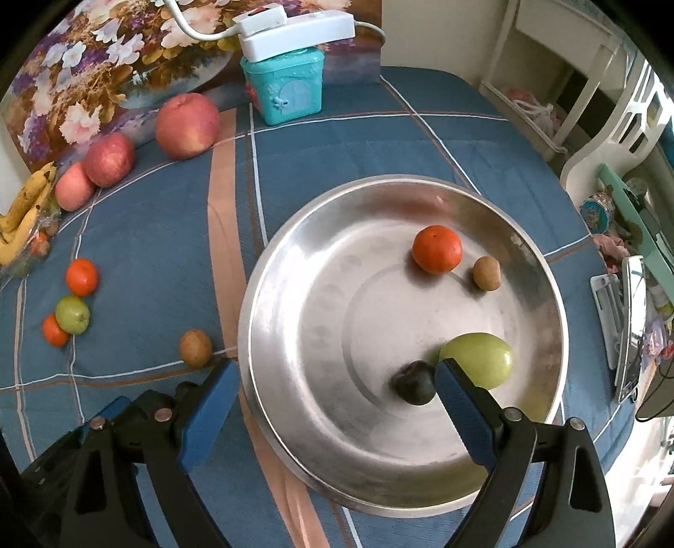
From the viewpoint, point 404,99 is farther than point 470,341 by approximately 0.133 meters.
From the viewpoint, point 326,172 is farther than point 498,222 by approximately 0.039 meters.
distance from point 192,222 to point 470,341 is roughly 0.232 meters
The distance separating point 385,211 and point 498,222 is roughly 0.095 meters.
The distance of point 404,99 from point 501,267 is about 0.260 meters.
